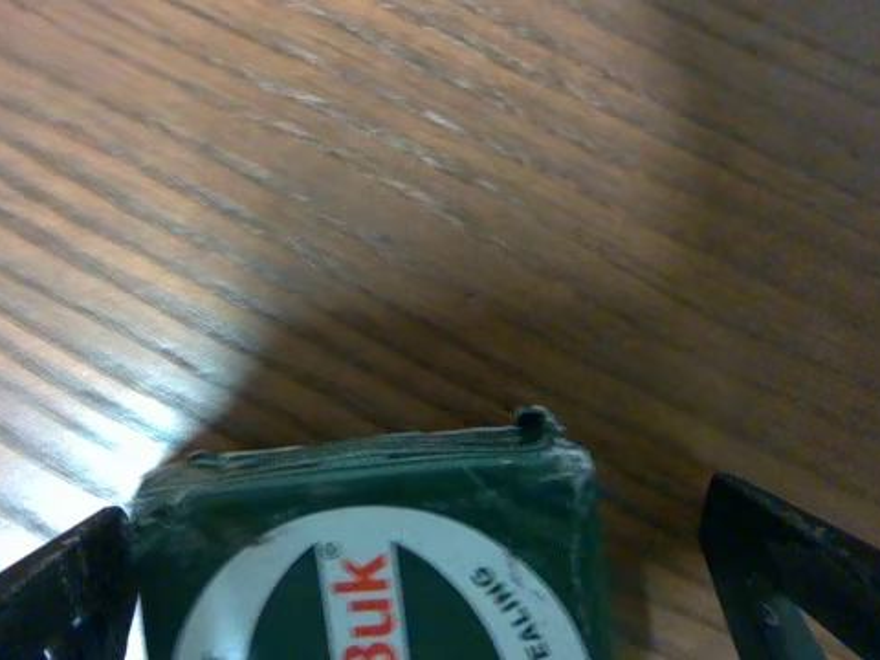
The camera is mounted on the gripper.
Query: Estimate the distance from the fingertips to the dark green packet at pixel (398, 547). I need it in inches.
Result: 0.8 inches
